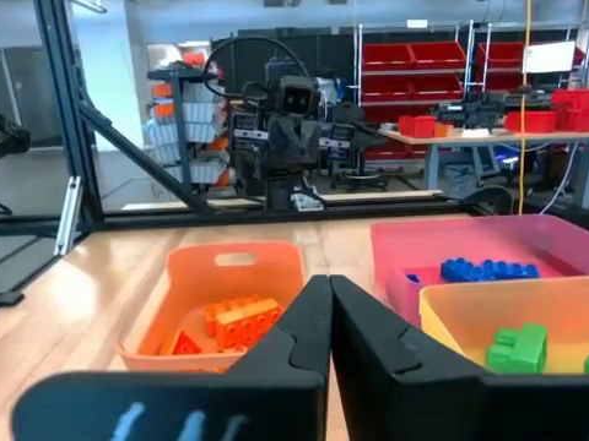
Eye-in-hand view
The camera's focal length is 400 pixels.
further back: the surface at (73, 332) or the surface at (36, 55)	the surface at (36, 55)
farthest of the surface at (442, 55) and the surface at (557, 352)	the surface at (442, 55)
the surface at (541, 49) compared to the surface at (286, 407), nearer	the surface at (286, 407)
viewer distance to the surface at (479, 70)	14.3 feet
